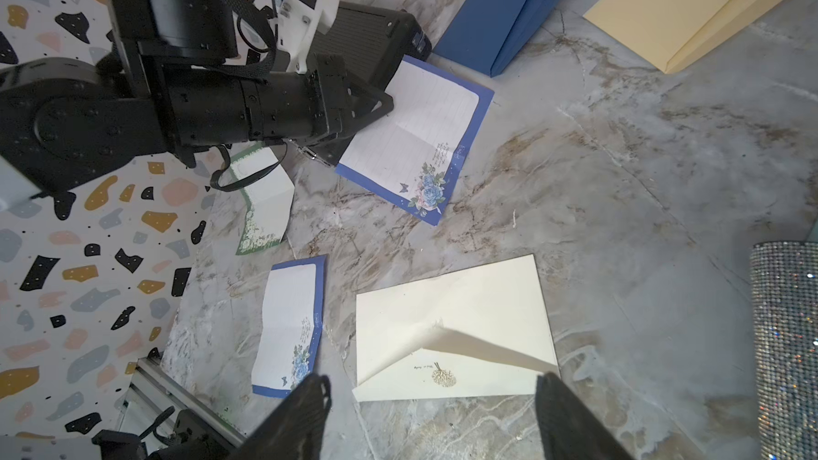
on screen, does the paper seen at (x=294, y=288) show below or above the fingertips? above
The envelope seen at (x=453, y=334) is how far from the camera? about 30.9 centimeters
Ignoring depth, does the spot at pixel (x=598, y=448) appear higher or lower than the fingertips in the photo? lower
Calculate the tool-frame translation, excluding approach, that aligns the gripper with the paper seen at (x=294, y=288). 19.8 centimeters left, 19.4 centimeters down
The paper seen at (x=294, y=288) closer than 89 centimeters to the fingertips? yes
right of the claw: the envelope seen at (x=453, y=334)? yes
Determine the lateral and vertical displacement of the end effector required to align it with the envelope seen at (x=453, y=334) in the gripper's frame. 1.8 centimeters right, 15.2 centimeters down
